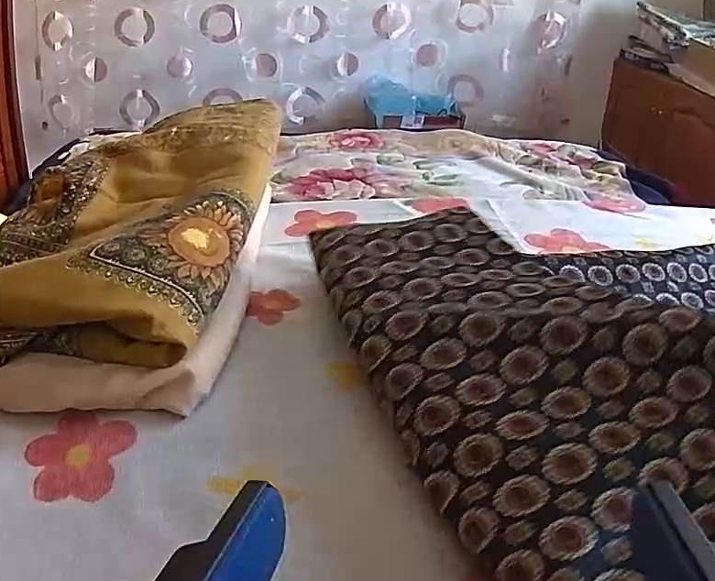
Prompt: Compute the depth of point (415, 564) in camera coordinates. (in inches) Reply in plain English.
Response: The range from the camera to point (415, 564) is 6.9 in.

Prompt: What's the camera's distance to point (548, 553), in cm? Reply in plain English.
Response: Point (548, 553) appears at a camera distance of 15.2 cm.

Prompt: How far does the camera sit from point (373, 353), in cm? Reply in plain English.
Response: Point (373, 353) appears at a camera distance of 25.0 cm.

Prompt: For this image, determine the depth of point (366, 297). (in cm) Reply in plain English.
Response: Point (366, 297) appears at a camera distance of 28.0 cm.

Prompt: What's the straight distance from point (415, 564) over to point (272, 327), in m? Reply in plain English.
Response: The real-world distance between point (415, 564) and point (272, 327) is approximately 0.153 m.

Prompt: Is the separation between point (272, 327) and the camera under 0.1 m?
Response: No.

